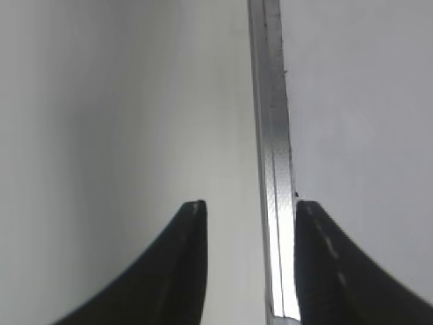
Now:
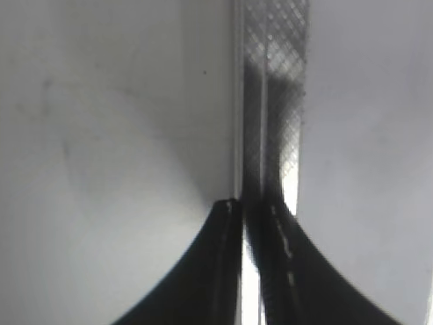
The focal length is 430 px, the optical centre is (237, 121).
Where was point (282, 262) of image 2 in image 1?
on the gripper
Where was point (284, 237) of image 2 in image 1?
on the gripper
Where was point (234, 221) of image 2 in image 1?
on the gripper
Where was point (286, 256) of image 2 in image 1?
on the gripper
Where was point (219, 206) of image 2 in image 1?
on the gripper
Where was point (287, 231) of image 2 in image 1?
on the gripper
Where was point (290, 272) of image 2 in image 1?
on the gripper
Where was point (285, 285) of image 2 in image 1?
on the gripper
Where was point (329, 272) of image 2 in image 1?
on the gripper
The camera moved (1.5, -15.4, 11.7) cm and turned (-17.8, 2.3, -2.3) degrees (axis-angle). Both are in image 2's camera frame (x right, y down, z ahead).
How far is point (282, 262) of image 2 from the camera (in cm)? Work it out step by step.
In image 1: it moves with the camera, so can't triangulate
Estimated depth ≈ 8.7 cm
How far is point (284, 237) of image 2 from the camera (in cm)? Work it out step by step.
In image 1: it moves with the camera, so can't triangulate
Estimated depth ≈ 9.5 cm
